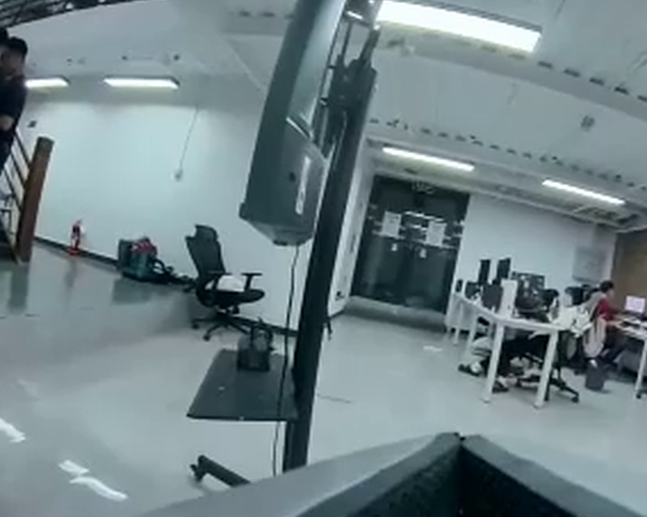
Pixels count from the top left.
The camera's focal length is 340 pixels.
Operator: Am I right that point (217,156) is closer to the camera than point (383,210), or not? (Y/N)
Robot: Y
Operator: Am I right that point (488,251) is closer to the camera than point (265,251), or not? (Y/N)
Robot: N
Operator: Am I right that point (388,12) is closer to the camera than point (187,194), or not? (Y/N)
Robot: Y
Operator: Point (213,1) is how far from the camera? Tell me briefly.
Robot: Around 2.72 meters.
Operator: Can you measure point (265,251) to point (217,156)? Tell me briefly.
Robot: My estimate is 1.31 meters.
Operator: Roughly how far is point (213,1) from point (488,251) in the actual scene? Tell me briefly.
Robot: 4.53 meters
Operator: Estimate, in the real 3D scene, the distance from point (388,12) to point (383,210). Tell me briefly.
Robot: Around 3.61 meters, point to point.
